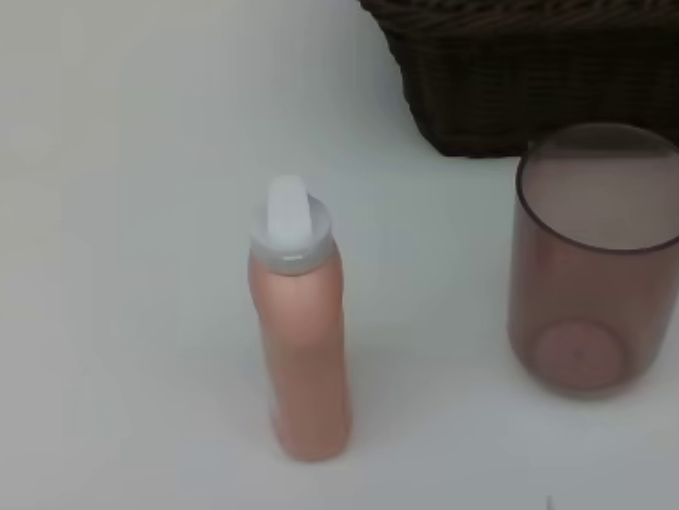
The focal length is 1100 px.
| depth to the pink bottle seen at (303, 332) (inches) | 15.1 |
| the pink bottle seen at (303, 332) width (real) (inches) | 1.2 |
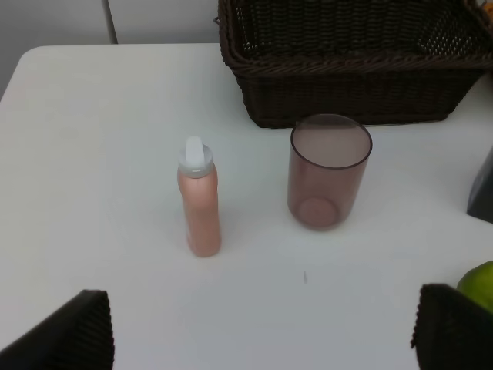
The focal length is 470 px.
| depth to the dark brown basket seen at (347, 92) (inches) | 19.8 |
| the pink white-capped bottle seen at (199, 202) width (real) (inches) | 1.2 |
